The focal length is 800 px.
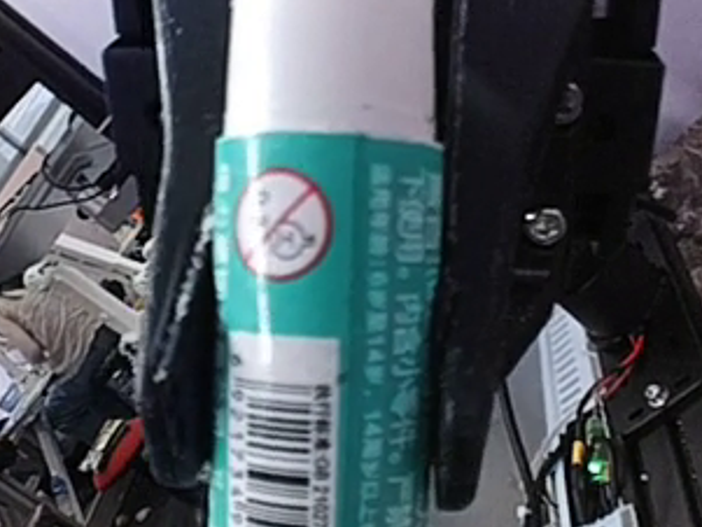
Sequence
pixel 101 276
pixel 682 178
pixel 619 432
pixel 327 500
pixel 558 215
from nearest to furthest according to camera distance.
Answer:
pixel 327 500
pixel 558 215
pixel 619 432
pixel 682 178
pixel 101 276

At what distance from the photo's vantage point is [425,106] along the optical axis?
0.074 metres

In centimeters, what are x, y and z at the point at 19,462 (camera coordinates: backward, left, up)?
(-333.6, 148.3, -92.2)

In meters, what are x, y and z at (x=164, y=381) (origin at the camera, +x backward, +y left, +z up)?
(-0.074, 0.017, -0.011)

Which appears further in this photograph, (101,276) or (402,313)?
(101,276)

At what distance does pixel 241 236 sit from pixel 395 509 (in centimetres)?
2.9

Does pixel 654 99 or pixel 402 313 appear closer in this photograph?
pixel 402 313

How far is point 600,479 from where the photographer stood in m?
0.447

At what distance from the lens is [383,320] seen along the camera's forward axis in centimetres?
7.1

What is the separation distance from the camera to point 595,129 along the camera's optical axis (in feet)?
0.448

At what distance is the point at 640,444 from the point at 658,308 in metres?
0.095

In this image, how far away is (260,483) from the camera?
7.2 centimetres

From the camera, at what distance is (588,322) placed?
0.500m

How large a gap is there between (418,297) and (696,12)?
61.7cm

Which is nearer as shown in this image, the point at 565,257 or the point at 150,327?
the point at 150,327

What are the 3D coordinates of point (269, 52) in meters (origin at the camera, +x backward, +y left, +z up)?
(-0.071, 0.007, 0.019)

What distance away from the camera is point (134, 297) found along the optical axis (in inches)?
50.46

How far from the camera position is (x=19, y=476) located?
328.1 cm

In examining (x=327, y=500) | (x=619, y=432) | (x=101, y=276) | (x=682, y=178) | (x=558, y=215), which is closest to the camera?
(x=327, y=500)

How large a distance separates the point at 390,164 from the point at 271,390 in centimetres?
2.3

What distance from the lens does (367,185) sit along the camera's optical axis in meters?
0.070

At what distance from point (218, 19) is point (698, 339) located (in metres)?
0.419
